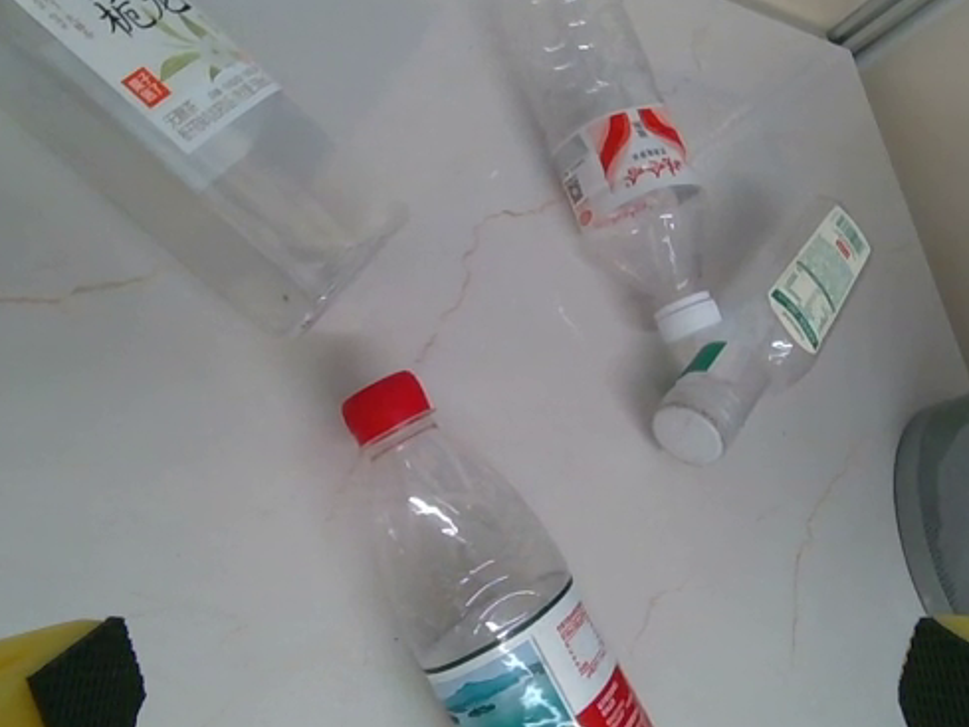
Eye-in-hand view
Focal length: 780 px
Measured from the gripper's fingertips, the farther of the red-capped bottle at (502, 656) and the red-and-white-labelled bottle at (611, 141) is the red-and-white-labelled bottle.
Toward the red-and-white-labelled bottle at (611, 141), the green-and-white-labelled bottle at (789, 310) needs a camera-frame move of 10 cm to the left, 8 cm up and 2 cm back.
